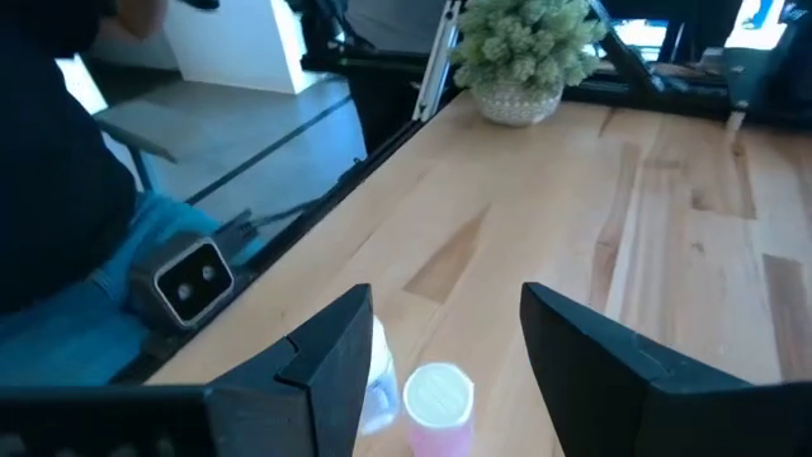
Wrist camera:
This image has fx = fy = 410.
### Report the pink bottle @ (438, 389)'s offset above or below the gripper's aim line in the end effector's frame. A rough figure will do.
down: 6 centimetres

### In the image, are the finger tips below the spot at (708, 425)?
no

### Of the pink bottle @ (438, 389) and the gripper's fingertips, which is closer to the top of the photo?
the gripper's fingertips

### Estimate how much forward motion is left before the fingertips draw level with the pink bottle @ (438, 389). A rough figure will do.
3 centimetres

